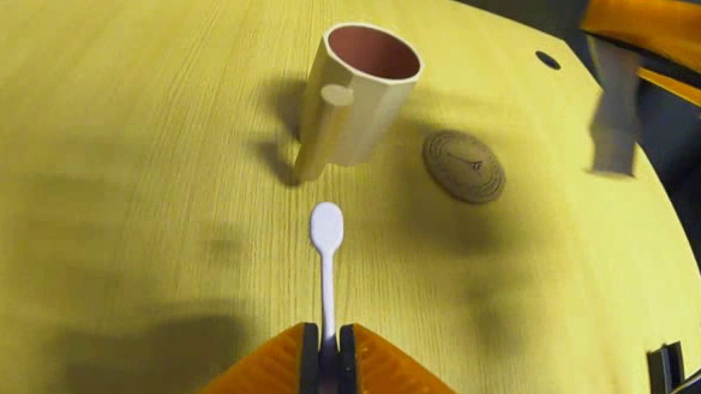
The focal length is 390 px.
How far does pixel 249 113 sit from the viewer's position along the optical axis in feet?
1.047

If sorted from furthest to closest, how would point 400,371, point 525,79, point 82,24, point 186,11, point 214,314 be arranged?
point 525,79 → point 186,11 → point 82,24 → point 214,314 → point 400,371

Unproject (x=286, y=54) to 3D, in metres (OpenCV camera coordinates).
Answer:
(-0.068, -0.171, 0.378)

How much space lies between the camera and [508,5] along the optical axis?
58.9 cm

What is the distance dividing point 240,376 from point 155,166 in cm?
21.5

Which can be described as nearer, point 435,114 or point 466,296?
point 466,296

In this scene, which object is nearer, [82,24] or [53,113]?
[53,113]

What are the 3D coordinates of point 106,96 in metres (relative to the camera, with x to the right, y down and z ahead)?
(-0.216, -0.096, 0.279)

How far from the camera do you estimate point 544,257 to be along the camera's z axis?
1.079 feet

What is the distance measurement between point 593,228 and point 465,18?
442 mm

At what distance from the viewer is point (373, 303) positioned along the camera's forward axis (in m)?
0.260

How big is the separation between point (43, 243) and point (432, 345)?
28.5cm

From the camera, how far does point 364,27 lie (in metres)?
0.271

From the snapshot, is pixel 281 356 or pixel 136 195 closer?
pixel 281 356

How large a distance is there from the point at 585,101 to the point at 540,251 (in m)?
0.378

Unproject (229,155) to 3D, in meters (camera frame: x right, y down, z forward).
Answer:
(-0.095, -0.036, 0.290)

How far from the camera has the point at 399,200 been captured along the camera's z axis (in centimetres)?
31.8

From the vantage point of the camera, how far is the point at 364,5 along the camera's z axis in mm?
487

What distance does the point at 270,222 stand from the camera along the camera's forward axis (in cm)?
27.1

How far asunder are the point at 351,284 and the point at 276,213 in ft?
0.259

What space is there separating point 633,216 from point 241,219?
1.554 ft

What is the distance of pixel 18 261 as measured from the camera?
0.614 feet

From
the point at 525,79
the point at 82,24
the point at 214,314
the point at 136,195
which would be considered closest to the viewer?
the point at 214,314
